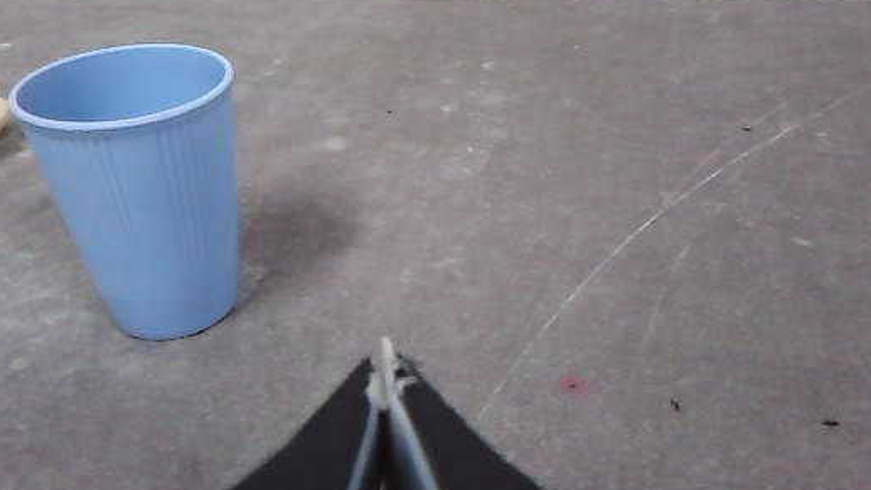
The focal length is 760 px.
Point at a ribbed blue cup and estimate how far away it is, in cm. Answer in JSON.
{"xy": [127, 127], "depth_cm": 24.7}
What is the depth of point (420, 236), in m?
0.388
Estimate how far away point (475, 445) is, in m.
0.097
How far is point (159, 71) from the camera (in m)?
0.318
